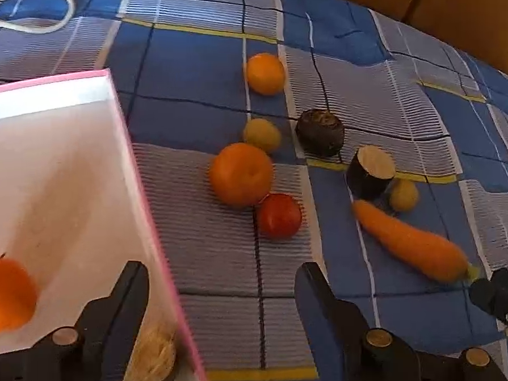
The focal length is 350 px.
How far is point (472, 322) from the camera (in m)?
0.206
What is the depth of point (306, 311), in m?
0.100
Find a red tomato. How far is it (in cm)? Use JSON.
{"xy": [278, 216], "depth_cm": 21.3}
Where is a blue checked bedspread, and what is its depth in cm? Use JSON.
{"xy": [174, 28], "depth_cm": 34.2}
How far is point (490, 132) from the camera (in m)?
0.368
